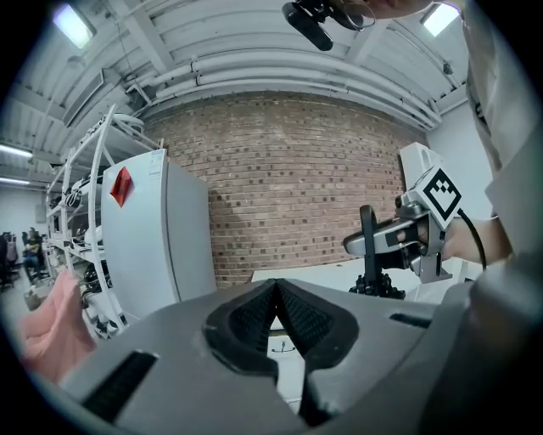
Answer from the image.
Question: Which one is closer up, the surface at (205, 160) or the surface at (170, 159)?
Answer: The surface at (170, 159).

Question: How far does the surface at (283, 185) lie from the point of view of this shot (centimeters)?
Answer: 107.2 centimeters.

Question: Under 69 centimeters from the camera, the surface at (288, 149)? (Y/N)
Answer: N.

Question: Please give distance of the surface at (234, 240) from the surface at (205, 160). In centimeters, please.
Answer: 77.2 centimeters.

